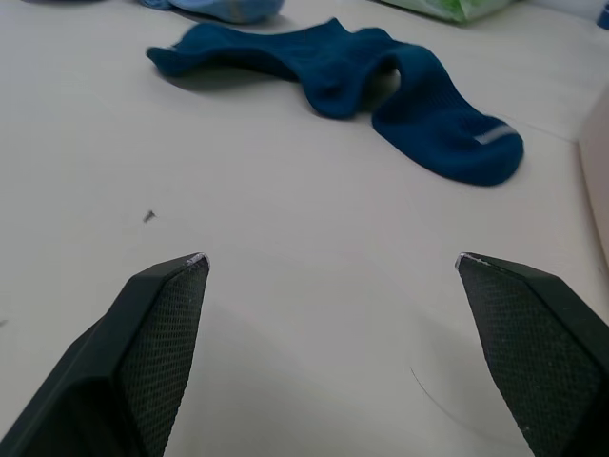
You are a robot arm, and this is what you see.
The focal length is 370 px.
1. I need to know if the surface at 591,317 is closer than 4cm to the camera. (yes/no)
no
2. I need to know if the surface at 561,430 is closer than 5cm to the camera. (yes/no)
no
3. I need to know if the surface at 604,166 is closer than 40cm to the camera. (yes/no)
yes
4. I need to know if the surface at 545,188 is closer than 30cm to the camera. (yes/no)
yes
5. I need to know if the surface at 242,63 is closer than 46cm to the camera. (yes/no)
yes
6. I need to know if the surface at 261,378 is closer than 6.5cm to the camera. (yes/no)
no
